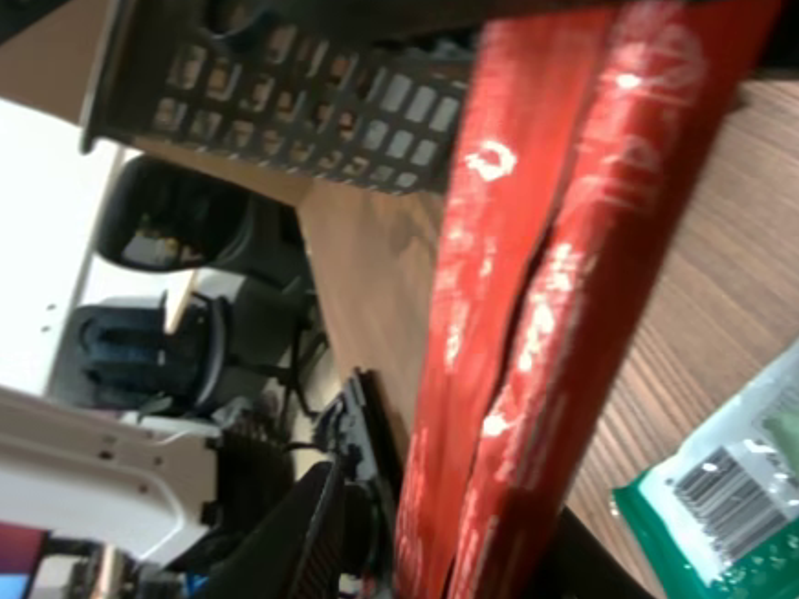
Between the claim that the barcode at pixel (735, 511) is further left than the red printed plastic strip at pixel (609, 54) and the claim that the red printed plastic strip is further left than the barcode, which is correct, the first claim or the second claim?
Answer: The second claim.
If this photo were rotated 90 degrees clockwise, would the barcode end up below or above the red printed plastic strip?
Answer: Below.
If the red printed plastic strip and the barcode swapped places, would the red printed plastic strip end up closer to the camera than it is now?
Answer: No.
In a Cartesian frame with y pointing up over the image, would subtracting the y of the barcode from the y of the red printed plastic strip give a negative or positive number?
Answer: Positive.
